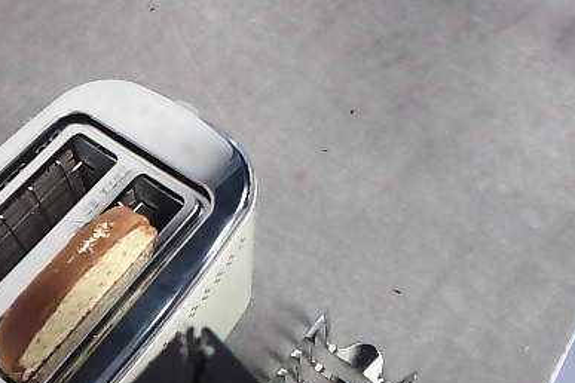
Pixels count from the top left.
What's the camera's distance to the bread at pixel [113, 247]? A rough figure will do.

33 cm

